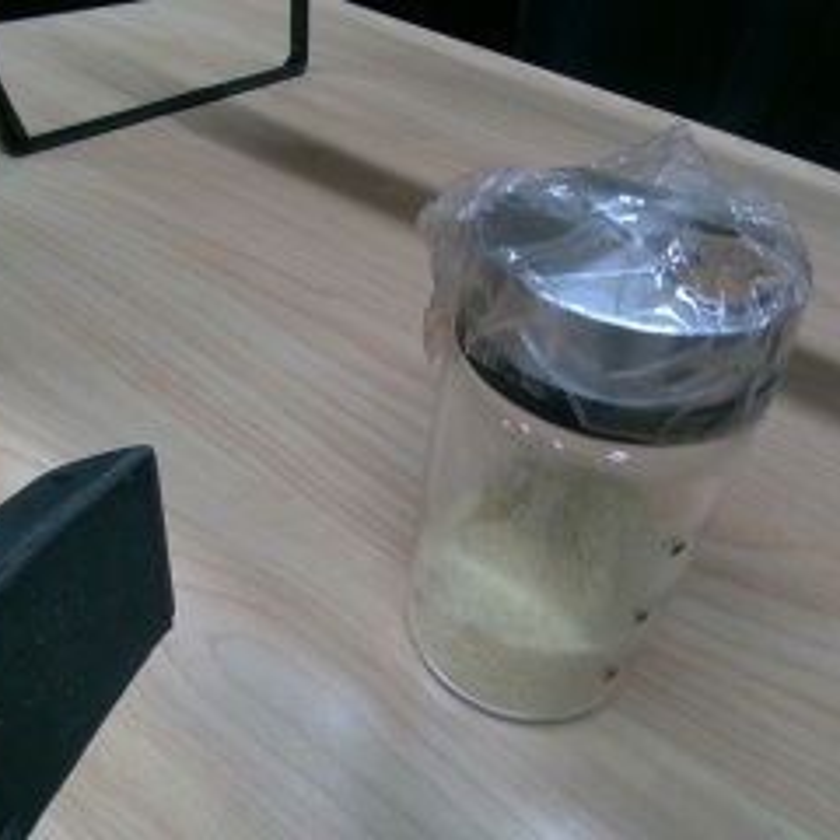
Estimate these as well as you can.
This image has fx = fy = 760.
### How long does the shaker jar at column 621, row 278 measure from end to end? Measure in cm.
11.5 cm

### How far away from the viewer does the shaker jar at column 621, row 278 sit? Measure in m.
0.111 m

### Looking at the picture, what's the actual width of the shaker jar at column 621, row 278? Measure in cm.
5.5 cm

